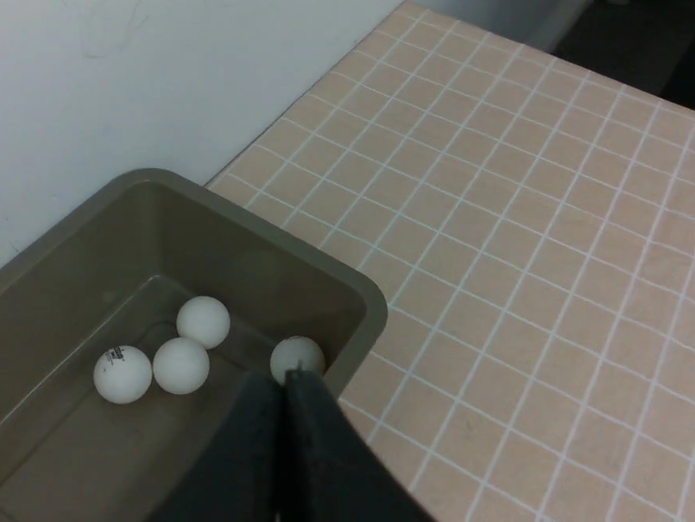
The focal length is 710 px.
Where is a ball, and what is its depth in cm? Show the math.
Location: (123, 370)
Edge pixels: (101, 395), (143, 353)
Size in pixels = √((143 − 101)² + (395 − 353)²) = 59 px
Physical size ≈ 4.0 cm
Depth = focal length × physical size / size in pixels = 710 × 4.0 / 59 = 48.1 cm
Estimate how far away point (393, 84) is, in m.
0.79
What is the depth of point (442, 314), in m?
0.58
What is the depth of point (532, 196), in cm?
67.6
